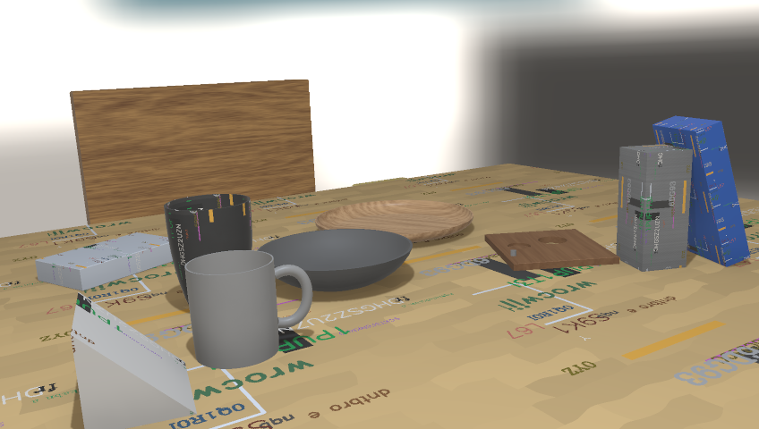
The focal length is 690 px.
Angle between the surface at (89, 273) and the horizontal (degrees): 90 degrees
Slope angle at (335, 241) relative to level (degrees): 51 degrees
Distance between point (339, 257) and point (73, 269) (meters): 0.321 meters
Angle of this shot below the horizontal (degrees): 13 degrees
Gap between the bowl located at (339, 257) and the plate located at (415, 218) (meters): 0.038 meters
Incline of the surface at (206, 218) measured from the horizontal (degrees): 90 degrees
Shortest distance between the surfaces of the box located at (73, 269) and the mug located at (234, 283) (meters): 0.260 meters
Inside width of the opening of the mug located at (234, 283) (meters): 0.075 meters
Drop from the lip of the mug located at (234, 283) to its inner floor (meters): 0.078 meters
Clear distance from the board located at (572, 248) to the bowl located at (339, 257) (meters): 0.126 meters
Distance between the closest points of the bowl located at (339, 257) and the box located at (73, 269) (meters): 0.162 meters
